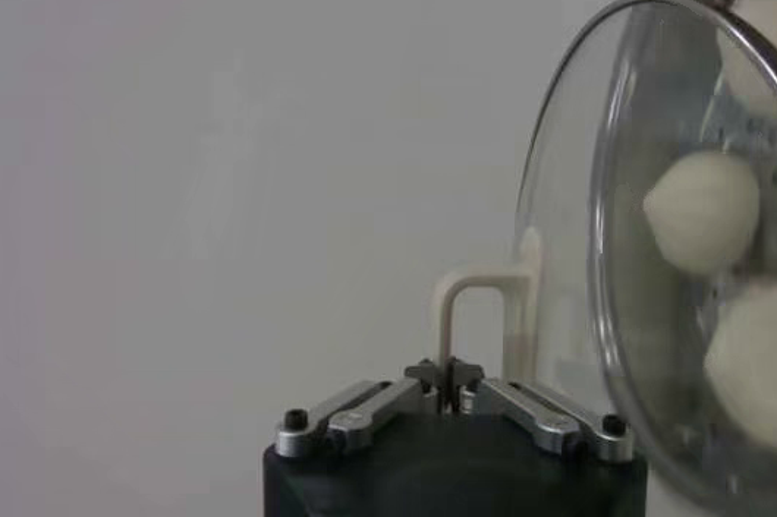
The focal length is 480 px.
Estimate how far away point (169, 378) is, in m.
0.525
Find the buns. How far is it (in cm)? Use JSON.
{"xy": [702, 213], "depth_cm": 28.1}
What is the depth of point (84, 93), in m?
0.506
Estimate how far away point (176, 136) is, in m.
0.510
